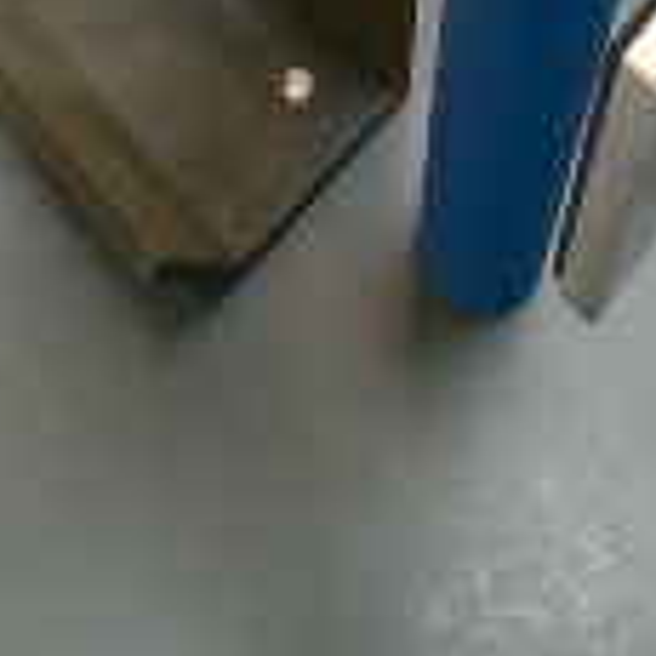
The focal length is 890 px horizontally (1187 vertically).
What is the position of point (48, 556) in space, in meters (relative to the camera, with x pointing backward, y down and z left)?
(-0.244, 0.045, 0.074)

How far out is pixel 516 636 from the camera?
23.5cm

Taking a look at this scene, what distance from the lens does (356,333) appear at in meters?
0.267

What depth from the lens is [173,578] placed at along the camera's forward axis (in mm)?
241

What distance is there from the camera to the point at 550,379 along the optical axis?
261 mm

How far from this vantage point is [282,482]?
0.821 feet

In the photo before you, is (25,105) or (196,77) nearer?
(25,105)

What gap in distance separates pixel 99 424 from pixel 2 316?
0.042m

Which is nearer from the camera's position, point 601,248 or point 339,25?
point 601,248

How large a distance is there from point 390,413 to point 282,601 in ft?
0.163

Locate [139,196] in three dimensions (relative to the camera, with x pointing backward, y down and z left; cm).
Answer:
(-25.4, -2.8, 5.4)

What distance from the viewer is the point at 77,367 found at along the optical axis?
263 millimetres

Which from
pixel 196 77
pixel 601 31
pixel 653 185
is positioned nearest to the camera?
pixel 653 185

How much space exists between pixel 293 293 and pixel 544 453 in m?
0.081

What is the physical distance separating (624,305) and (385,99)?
3.54 inches

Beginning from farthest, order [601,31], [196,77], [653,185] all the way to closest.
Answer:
[196,77]
[601,31]
[653,185]

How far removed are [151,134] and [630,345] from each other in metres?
0.156

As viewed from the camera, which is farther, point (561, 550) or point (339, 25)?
point (339, 25)

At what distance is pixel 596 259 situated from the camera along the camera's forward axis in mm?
140

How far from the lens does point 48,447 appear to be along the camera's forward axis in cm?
25.4

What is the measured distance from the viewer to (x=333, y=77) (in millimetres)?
293

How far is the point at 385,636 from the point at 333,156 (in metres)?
0.111

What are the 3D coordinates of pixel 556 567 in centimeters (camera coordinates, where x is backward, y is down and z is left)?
(-24.1, 4.7, -6.1)
